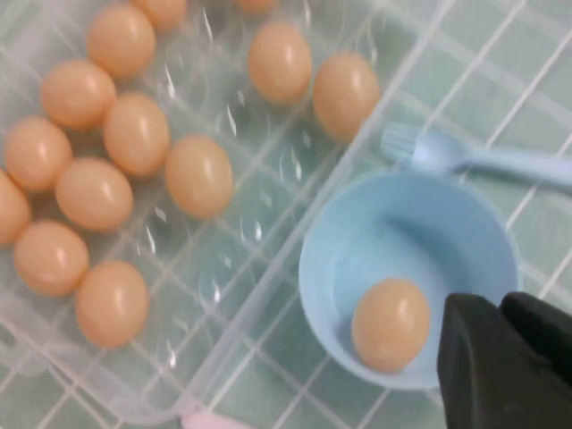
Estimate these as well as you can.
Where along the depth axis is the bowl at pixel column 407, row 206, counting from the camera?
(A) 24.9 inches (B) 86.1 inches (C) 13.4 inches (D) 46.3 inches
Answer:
(C) 13.4 inches
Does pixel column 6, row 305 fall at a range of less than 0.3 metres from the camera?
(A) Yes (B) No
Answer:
(B) No
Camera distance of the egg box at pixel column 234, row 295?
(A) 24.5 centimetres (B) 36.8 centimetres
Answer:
(B) 36.8 centimetres
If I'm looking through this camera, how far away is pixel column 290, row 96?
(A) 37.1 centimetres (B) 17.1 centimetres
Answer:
(A) 37.1 centimetres
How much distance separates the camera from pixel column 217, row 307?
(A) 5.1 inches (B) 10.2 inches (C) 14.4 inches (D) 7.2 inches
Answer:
(C) 14.4 inches
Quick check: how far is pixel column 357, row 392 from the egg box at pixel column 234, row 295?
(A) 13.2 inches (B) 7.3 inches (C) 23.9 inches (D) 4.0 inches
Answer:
(D) 4.0 inches
